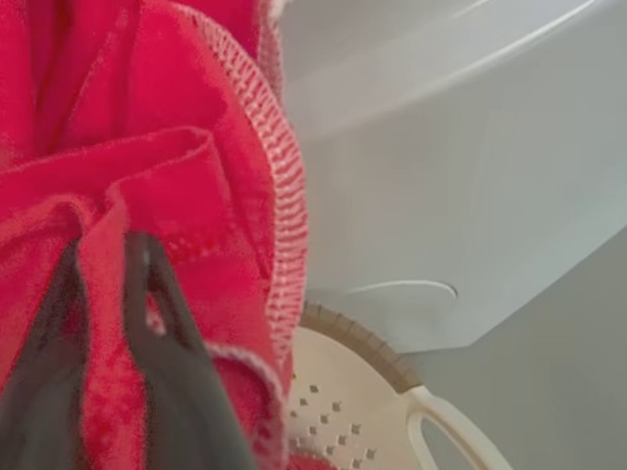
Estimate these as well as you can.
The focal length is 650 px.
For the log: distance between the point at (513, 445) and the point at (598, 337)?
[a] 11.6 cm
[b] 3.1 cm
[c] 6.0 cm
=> [a]
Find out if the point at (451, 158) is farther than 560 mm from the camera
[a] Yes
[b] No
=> [b]
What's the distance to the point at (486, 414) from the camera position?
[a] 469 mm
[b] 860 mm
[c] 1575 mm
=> [a]
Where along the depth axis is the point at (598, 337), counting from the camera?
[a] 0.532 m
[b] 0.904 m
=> [a]
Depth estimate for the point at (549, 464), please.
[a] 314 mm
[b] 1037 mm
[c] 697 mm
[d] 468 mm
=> [d]
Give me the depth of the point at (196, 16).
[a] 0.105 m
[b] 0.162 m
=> [a]
